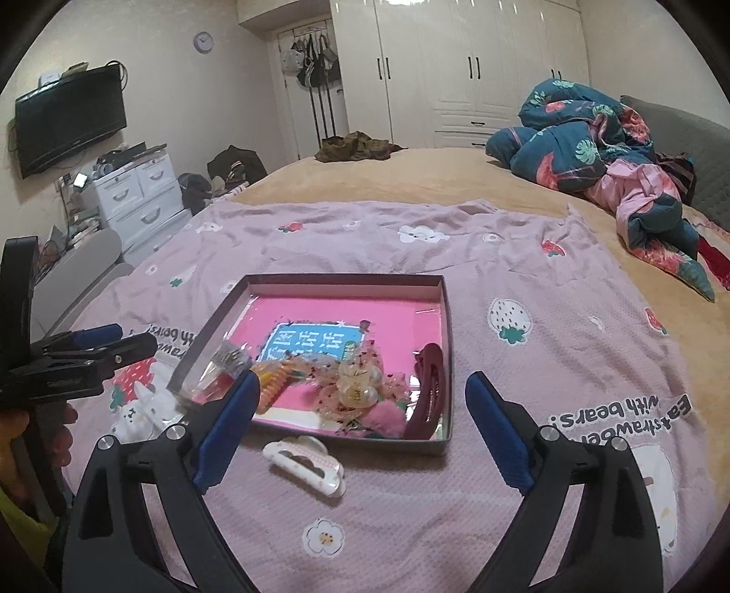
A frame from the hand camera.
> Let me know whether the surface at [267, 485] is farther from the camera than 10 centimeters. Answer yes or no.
yes
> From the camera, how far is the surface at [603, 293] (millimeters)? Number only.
319
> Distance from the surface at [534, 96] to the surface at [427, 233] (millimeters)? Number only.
1069
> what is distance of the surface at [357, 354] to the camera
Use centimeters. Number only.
29.1
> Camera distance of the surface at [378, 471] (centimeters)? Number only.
21.0
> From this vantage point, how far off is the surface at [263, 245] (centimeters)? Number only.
54.9
